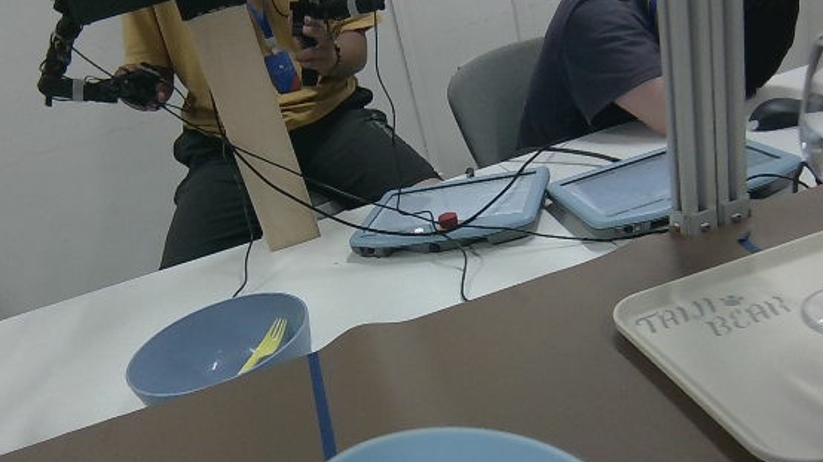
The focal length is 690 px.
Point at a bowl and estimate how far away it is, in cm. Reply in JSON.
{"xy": [201, 352], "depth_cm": 79.0}
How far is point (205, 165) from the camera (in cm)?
152.1
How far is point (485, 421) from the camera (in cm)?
49.0
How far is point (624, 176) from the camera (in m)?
1.031
